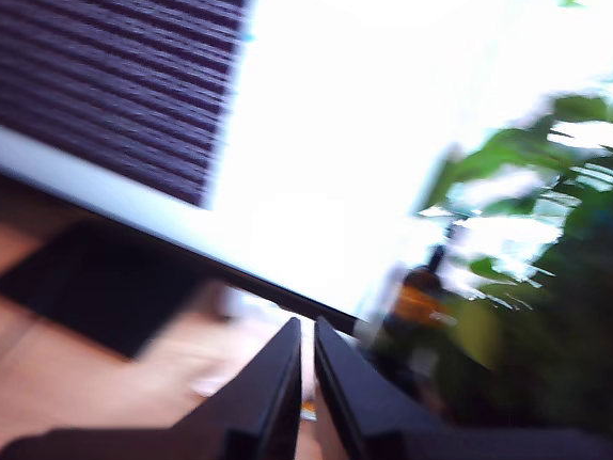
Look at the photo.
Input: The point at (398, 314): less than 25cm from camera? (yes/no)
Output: No
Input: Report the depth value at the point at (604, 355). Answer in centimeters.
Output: Its depth is about 32.0cm.
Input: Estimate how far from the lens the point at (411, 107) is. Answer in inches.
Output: The depth is 12.4in.
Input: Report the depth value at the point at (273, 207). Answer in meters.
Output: That's 0.375m.
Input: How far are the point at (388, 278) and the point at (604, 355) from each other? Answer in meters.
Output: About 0.149m apart.
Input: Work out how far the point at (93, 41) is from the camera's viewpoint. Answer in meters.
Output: 0.362m or so.
